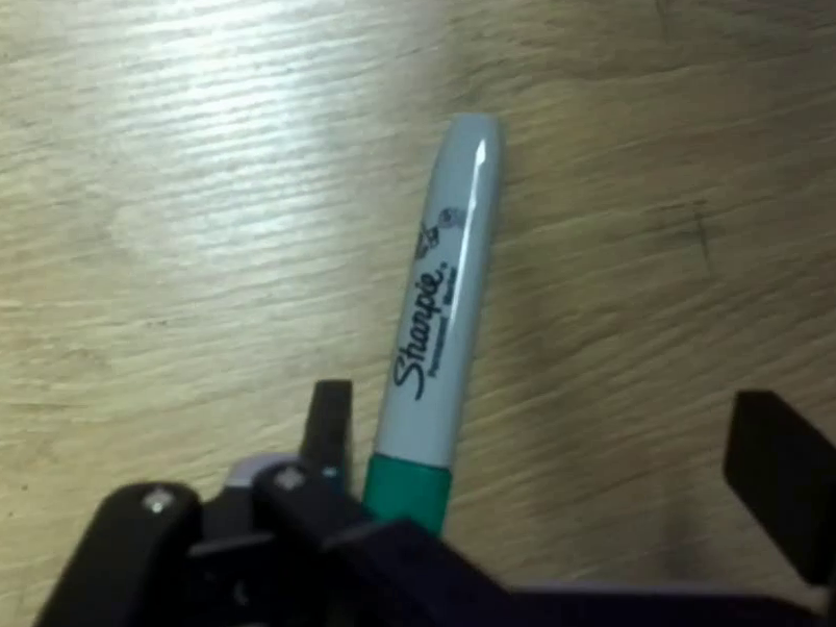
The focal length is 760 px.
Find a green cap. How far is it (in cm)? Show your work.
Pixel: (407, 487)
Endpoints: (365, 485), (447, 503)
Apparent size = sqrt((447 - 365)**2 + (503 - 485)**2) = 84 px
Physical size ~ 2.0 cm
Distance = focal length * physical size / apparent size = 760 * 2.0 / 84 = 18.1 cm
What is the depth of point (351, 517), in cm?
10.7
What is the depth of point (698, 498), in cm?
20.4
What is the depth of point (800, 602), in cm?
20.6
